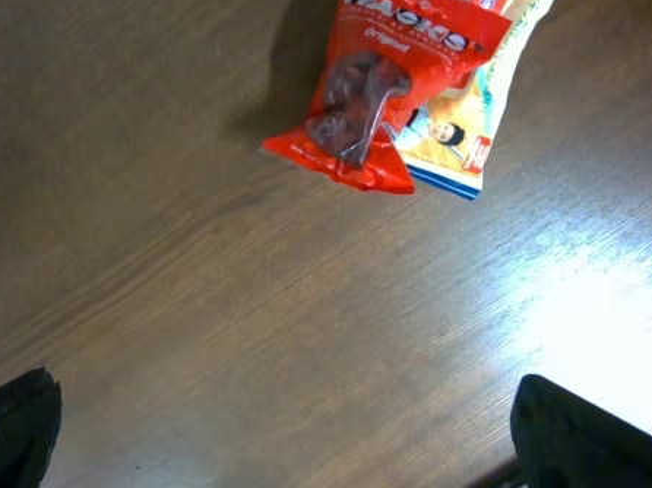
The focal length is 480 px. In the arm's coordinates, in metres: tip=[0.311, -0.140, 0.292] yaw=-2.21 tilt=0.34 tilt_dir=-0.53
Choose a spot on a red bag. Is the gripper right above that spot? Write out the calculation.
Red bag: at (412, 35)
Spot straight below the gripper: (300, 233)
Offset right in the image ≈ 0.073 m
Offset up in the image ≈ 0.138 m
Image right, in the arm's axes = (cos(yaw), sin(yaw)) = (cos(-2.21), sin(-2.21)) = (-0.597, -0.803)
Image up, in the arm's axes = (-sin(yaw), cos(yaw)) = (0.803, -0.597)
Move = offset right × image right + offset up × image up = 0.073 × (-0.597, -0.803) + 0.138 × (0.803, -0.597) = (0.067, -0.141) m
Goal = tip + move = (0.311, -0.140) + (0.067, -0.141) = (0.378, -0.281) m
Length of the move = √(0.067² + (-0.141)²) = 0.156 m
Lined up (within 0.02 m)? 0.156 ≥ 0.02, so no
